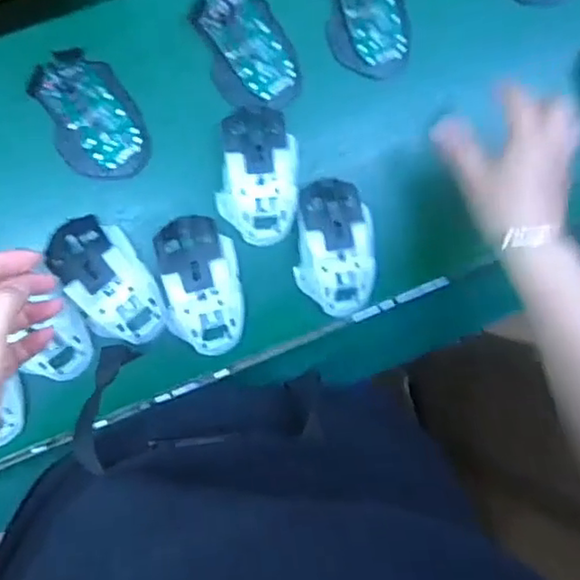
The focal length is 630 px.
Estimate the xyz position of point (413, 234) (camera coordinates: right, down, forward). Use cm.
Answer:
(11.4, -5.3, 59.3)

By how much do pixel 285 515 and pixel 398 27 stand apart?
17.63 inches

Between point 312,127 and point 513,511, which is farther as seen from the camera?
point 513,511

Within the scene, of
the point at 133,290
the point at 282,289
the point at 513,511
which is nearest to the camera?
the point at 133,290

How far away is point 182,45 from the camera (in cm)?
57.6

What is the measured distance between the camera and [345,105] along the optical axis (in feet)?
1.831

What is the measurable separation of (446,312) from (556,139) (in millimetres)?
185

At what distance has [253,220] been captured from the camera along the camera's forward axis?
1.730ft

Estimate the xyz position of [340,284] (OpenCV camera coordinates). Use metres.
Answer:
(0.042, -0.006, 0.544)

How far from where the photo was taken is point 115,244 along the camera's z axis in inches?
19.65

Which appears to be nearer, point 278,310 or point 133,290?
point 133,290

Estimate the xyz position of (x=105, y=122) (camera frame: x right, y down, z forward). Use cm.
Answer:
(-15.5, -14.1, 50.7)

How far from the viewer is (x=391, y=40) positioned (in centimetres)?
55.3

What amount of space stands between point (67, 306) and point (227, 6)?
28.3cm

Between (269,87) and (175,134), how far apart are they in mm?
122

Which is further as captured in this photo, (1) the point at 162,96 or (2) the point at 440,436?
(2) the point at 440,436

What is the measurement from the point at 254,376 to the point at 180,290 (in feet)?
0.368

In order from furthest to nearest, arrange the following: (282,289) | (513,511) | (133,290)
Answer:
(513,511)
(282,289)
(133,290)

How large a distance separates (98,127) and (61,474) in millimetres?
274

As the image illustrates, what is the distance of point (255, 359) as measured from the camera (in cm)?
56.0

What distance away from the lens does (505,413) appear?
2.948ft

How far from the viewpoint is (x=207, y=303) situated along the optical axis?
513 millimetres

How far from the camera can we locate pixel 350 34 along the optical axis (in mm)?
549
